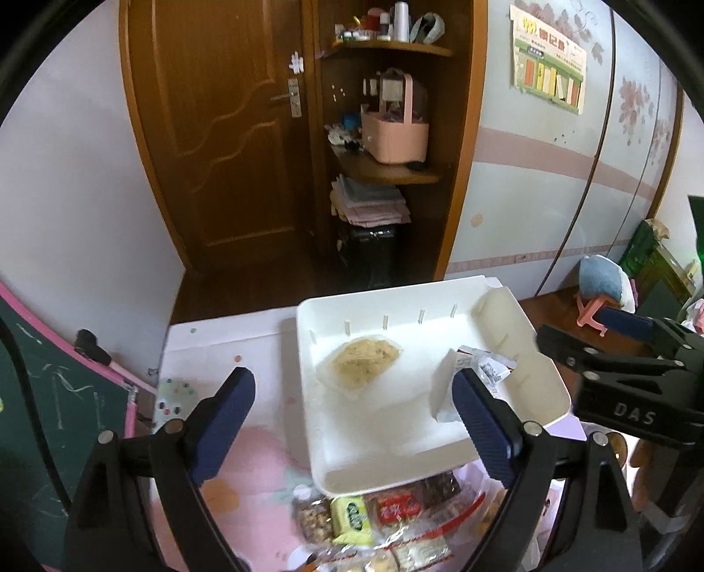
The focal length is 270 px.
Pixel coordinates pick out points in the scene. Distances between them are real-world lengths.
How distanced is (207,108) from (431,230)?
1.108 meters

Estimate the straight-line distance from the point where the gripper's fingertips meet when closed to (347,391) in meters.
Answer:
0.241

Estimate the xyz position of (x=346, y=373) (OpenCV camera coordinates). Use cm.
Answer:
(-0.5, 9.9, 34.7)

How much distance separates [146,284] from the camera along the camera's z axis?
0.993 meters

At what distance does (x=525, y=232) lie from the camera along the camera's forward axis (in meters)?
0.939

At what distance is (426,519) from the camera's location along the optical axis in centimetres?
22.6

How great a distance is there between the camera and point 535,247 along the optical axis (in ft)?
3.365

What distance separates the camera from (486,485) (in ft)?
0.822

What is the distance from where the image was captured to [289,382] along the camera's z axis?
36.7cm

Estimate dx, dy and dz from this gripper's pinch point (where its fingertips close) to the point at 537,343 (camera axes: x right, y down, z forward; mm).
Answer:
(114, -7, 3)

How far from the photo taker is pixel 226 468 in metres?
0.277

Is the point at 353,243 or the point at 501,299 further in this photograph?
the point at 353,243

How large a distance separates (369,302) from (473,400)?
0.287 metres

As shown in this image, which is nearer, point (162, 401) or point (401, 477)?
point (401, 477)

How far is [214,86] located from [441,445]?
1.400 metres

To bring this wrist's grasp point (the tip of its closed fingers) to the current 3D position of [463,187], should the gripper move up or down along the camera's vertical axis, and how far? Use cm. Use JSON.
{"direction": "up", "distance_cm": 37.3}

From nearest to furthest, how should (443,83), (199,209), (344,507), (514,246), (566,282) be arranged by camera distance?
(344,507) → (443,83) → (514,246) → (199,209) → (566,282)

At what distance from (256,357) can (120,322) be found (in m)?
0.828

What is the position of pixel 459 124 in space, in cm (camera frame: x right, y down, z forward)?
(30.2, -47.8, 58.8)

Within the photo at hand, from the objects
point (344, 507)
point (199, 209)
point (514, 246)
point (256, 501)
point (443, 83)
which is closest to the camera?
point (344, 507)

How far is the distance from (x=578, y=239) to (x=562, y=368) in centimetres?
69.0

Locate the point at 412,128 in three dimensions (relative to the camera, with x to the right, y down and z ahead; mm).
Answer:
(199, -537, 716)

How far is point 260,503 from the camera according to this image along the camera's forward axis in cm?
24.9

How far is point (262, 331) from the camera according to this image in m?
0.428

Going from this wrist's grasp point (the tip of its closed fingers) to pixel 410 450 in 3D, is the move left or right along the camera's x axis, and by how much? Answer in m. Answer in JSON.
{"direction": "right", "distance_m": 0.075}

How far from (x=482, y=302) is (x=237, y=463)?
44.4 centimetres

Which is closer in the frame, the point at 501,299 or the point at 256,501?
the point at 256,501
